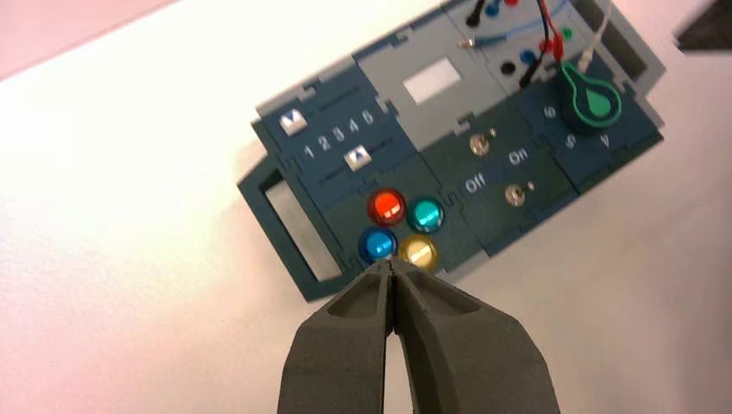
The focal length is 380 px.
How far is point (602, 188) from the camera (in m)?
0.41
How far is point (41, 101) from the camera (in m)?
0.41
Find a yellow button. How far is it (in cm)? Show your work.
Pixel: (418, 250)
Opposite edges: (402, 242), (436, 258)
Size in pixels = sqrt((436 - 402)^2 + (258 - 242)^2) = 38 px
Actual size: about 3.1 cm
Distance = focal length * actual size / size in pixels = 380 * 3.1 / 38 = 31.0 cm
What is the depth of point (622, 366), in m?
0.38
